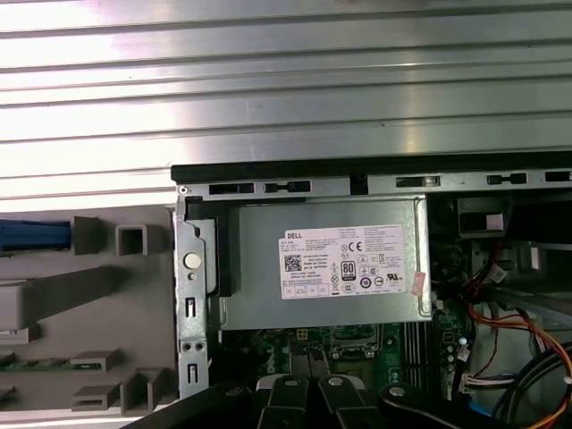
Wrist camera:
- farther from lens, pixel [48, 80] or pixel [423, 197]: pixel [48, 80]
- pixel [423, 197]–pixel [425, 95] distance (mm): 212
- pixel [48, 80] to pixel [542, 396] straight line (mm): 616
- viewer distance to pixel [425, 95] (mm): 382
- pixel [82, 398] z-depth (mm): 345
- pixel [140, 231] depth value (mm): 356
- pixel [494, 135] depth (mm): 380
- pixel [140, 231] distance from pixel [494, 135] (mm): 388
